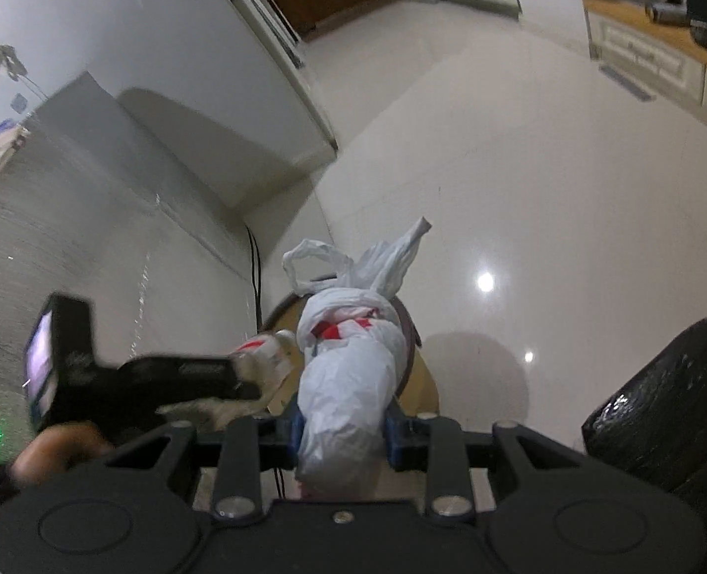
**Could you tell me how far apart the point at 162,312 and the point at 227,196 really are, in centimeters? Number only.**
69.4

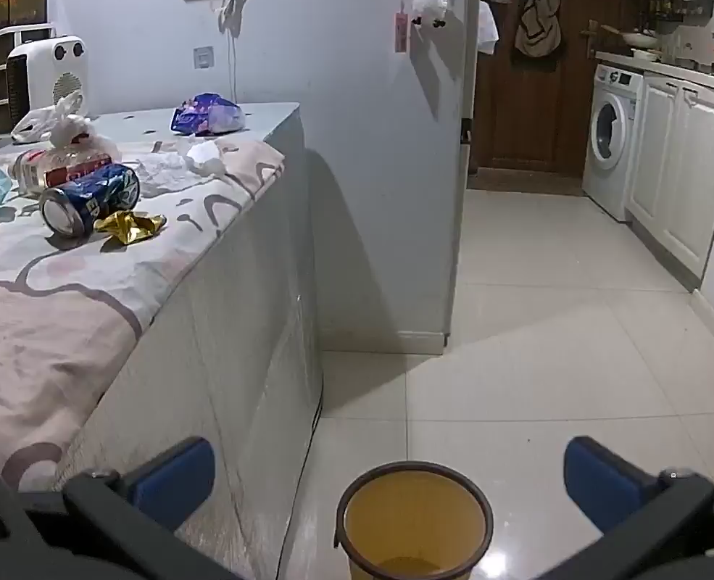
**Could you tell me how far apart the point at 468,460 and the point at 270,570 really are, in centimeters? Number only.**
56.9

